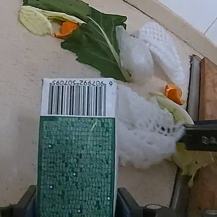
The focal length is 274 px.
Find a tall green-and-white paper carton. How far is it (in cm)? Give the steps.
Location: (76, 168)
Endpoints: (37, 172), (116, 175)
Size in pixels = √((116 − 37)² + (175 − 172)²) = 79 px
Actual size ≈ 3.7 cm
Distance from the camera = focal length × actual size ÷ size in pixels = 274 × 3.7 ÷ 79 = 12.8 cm
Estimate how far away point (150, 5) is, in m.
0.56
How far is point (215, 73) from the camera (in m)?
0.47
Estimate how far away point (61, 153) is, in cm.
12.6
